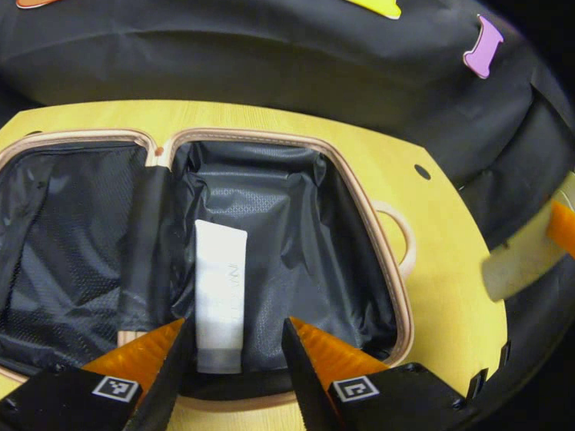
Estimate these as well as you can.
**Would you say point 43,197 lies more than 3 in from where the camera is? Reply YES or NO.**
YES.

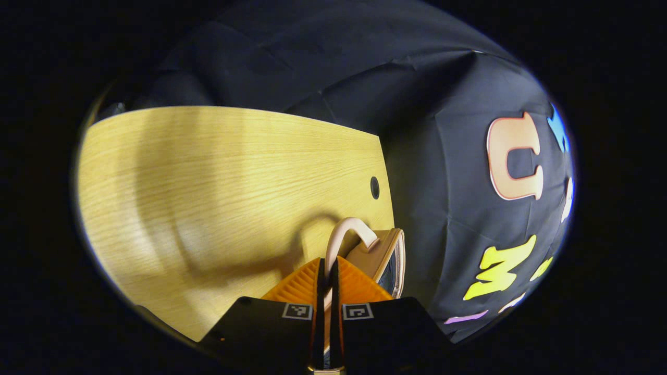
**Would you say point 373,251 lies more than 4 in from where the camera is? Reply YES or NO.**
YES.

